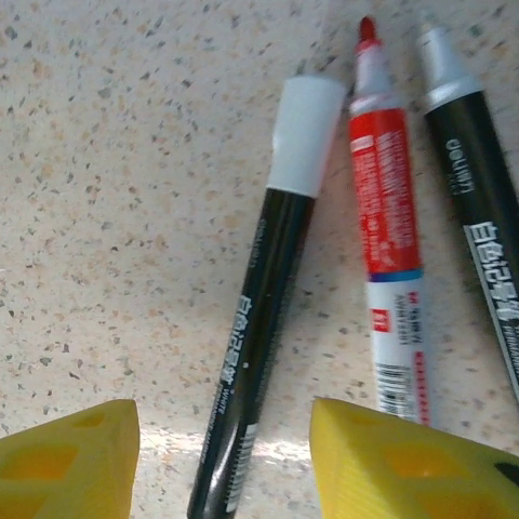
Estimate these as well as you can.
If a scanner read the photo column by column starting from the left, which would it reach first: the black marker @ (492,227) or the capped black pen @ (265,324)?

the capped black pen

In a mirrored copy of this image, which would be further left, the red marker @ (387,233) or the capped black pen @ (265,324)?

the red marker

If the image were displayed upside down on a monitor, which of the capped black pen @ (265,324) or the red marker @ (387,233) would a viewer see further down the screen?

the red marker

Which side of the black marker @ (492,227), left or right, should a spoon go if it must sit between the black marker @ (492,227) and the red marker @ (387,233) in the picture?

left

